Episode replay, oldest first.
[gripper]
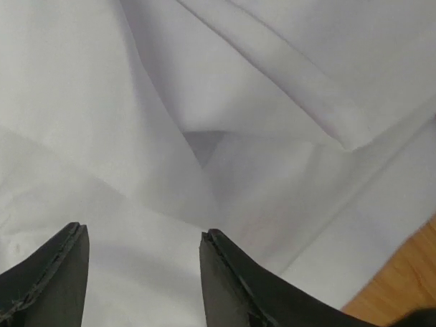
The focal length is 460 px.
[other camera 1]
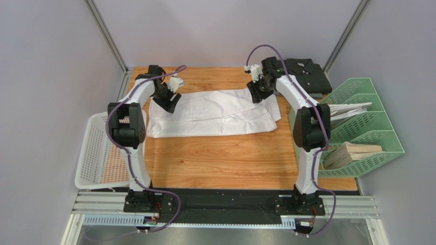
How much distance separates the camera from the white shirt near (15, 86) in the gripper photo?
approximately 0.207 m
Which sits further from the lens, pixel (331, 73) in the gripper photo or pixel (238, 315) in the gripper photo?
pixel (331, 73) in the gripper photo
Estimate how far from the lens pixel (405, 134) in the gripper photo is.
approximately 0.238 m
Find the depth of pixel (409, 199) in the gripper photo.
approximately 0.249 m
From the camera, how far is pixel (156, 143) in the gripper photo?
approximately 0.224 m
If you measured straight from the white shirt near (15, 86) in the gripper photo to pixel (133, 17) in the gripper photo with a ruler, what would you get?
approximately 0.064 m
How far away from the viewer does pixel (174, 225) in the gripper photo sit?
approximately 0.238 m
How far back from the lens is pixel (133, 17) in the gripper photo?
approximately 0.207 m
